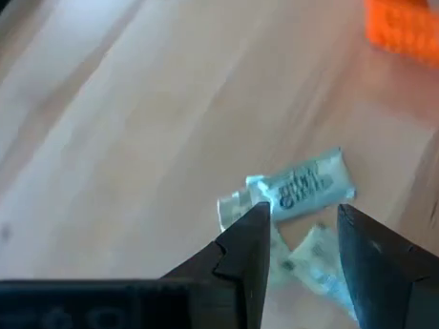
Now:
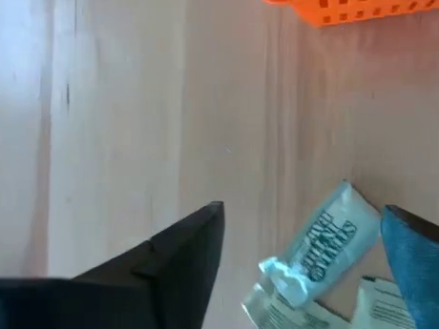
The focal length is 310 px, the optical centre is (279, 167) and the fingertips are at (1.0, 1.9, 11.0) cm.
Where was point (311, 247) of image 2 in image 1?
[293, 181]
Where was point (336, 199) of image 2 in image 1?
[326, 159]
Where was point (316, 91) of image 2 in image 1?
[347, 85]
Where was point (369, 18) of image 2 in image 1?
[407, 56]
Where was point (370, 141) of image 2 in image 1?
[367, 134]
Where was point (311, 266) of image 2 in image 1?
[285, 195]
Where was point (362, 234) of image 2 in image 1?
[333, 189]
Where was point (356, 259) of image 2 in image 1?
[319, 206]
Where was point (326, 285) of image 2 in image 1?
[289, 215]
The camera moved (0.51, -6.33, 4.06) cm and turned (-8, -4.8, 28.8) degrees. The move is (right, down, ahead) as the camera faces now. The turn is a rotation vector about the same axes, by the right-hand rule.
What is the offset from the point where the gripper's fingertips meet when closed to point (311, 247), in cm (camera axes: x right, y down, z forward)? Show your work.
Match in image 1: (293, 181)
Lens distortion: small
With the camera's turn undone = (293, 181) rotated by (8, 4.8, -28.8) degrees = (313, 124)
Parallax in y = 124 - 247 = -123 px
Pixels from centre = 124 - 167 = -43 px
Depth = (focal length * move down - pixels from centre * move ahead) / parallax = (310 * (-6.33) - (-43) * 4.06) / (-123) = (-1962.3 - (-174.58)) / (-123) = -1787.72 / (-123) = 14.5 cm
Right of the camera = (x - centre x) * depth / focal length = (311 - 279) * 14.5 / 310 = 1.5 cm
Down from the camera = (y - centre y) * depth / focal length = (247 - 167) * 14.5 / 310 = 3.7 cm
From the fingertips = (right, down, depth) - fingertips = (1.5, 3.7, 14.5) - (1.0, 1.9, 11.0) = (0.5, 1.8, 3.5) cm
If I closed now, would that point be between the fingertips? no
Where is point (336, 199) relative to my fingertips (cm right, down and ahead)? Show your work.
Match in image 1: (326, 159)
Lens distortion: small
With the camera's turn undone = (326, 159) rotated by (8, 4.8, -28.8) degrees = (332, 87)
Parallax in y = 87 - 199 = -112 px
Pixels from centre = 87 - 167 = -80 px
Depth = (focal length * move down - pixels from centre * move ahead) / parallax = (310 * (-6.33) - (-80) * 4.06) / (-112) = (-1962.3 - (-324.8)) / (-112) = -1637.5 / (-112) = 14.6 cm
Right of the camera = (x - centre x) * depth / focal length = (336 - 279) * 14.6 / 310 = 2.7 cm
Down from the camera = (y - centre y) * depth / focal length = (199 - 167) * 14.6 / 310 = 1.5 cm
From the fingertips = (right, down, depth) - fingertips = (2.7, 1.5, 14.6) - (1.0, 1.9, 11.0) = (1.7, -0.4, 3.6) cm
If I closed now, would that point be between the fingertips? no
